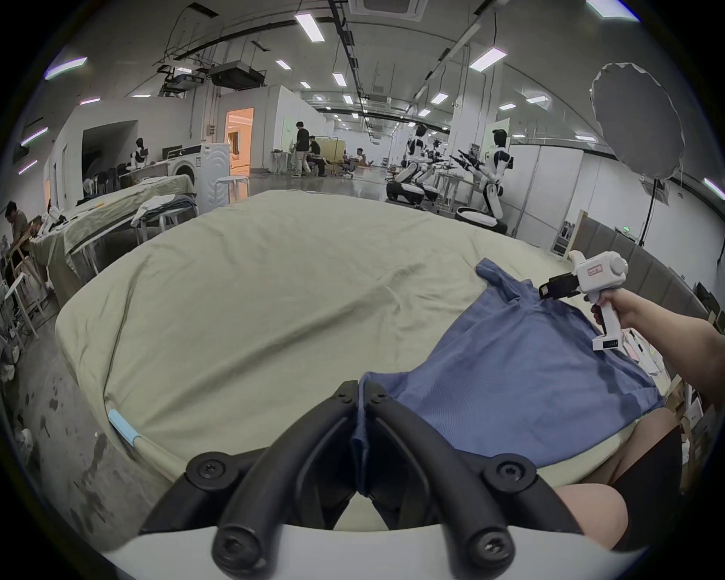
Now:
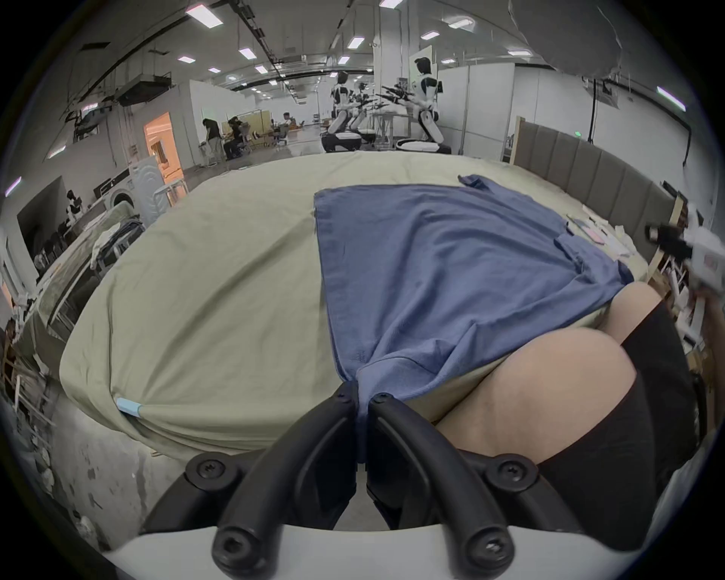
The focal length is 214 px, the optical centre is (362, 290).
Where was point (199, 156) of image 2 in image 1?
[269, 160]
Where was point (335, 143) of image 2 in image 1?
[399, 192]
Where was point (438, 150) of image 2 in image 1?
[496, 226]
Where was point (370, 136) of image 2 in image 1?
[432, 194]
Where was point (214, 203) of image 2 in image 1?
[276, 221]
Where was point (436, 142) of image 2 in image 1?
[495, 217]
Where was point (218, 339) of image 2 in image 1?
[255, 411]
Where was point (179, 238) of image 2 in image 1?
[231, 247]
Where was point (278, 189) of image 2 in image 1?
[346, 233]
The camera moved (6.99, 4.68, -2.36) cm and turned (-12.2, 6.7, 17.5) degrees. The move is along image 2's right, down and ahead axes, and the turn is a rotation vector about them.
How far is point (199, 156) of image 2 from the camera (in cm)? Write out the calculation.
In image 1: (269, 160)
Lens distortion: too large to triangulate
Estimated depth ~ 444.4 cm
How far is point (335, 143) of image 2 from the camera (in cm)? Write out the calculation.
In image 1: (399, 192)
Lens distortion: too large to triangulate
Estimated depth ~ 326.0 cm
